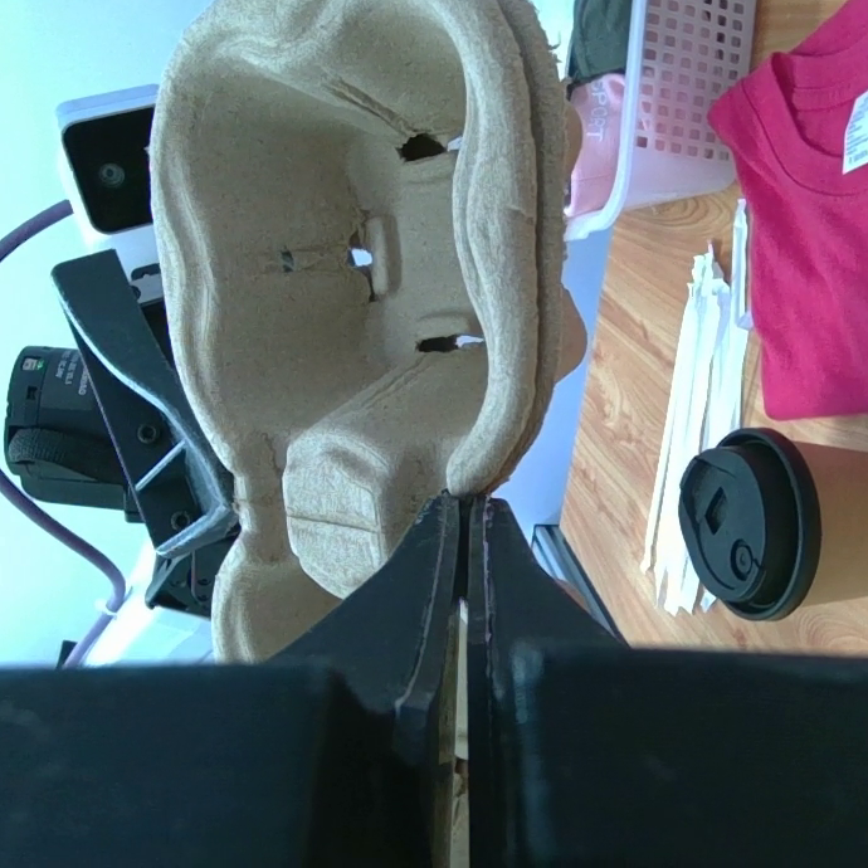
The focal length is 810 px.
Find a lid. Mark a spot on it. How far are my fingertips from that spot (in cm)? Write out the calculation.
Where the fingertips would meet: pixel (459, 505), depth ≈ 14.9 cm
Lid: pixel (750, 501), depth ≈ 35.5 cm
Forward = object depth − fingertip depth = 35.5 − 14.9 = 20.6 cm
Right of the fingertips ≈ 12.7 cm
Down from the fingertips ≈ 2.2 cm
Total distance = √(forward² + right² + down²) = √(20.6² + 12.7² + 2.2²) = 24.3 cm
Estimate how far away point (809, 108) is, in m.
0.458
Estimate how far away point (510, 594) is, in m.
0.092
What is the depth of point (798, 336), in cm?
46.5
